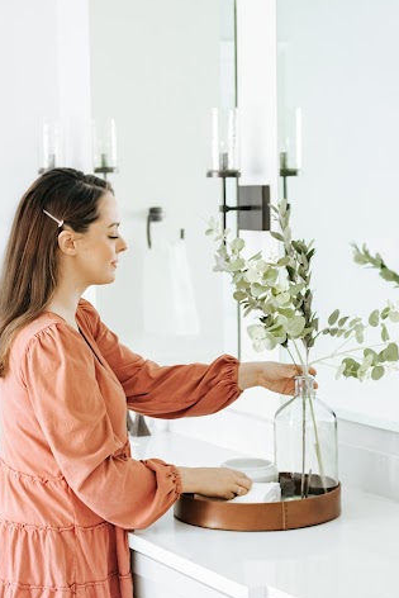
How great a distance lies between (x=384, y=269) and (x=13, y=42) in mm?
1667

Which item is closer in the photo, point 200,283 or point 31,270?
point 31,270

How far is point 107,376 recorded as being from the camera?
2382mm

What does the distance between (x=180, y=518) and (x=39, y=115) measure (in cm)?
175

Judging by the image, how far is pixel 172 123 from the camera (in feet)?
10.6

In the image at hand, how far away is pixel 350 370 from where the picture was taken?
2.43 meters

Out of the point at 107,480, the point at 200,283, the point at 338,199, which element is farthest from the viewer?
the point at 200,283

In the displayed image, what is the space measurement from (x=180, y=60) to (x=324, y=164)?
638 mm

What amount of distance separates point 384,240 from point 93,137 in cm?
127

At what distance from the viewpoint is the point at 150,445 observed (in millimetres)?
3148

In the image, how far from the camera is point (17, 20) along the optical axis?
3.78 meters

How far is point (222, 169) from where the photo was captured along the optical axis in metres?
2.93

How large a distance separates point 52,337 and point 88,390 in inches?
4.5

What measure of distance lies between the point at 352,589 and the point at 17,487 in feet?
2.30

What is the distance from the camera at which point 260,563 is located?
84.8 inches

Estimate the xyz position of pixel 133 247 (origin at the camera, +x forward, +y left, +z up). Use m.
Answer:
(3.43, 0.18, 0.14)

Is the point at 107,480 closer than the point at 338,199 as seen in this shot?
Yes

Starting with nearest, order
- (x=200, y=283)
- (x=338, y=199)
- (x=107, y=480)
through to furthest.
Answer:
(x=107, y=480) < (x=338, y=199) < (x=200, y=283)

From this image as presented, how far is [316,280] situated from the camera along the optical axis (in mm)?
2757

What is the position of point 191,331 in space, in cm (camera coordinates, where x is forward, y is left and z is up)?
(323, 2, -8)

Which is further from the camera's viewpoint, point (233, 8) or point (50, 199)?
point (233, 8)

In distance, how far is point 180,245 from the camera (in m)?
3.27

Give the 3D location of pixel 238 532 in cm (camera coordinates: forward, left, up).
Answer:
(235, -7, -43)
